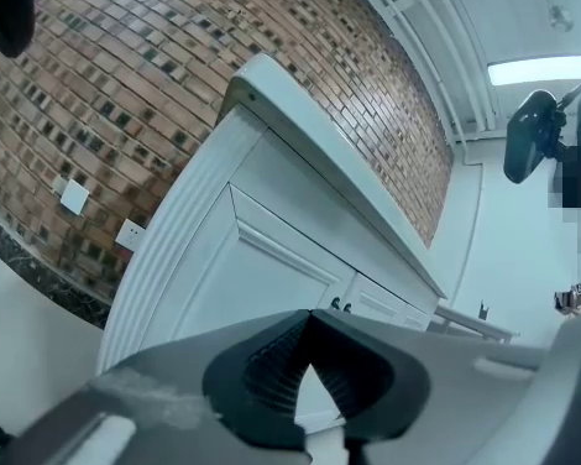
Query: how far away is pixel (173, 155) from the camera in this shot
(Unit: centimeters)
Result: Its depth is about 53 centimeters.
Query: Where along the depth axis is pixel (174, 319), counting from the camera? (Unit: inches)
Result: I'd say 8 inches.
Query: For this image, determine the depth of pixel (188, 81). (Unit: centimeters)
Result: I'd say 49 centimeters.
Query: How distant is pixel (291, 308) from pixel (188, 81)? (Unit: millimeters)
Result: I get 767 millimeters.
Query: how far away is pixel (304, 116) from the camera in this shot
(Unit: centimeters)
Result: It's roughly 19 centimeters from the lens.
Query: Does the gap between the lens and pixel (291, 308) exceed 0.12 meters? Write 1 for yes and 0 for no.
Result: 1
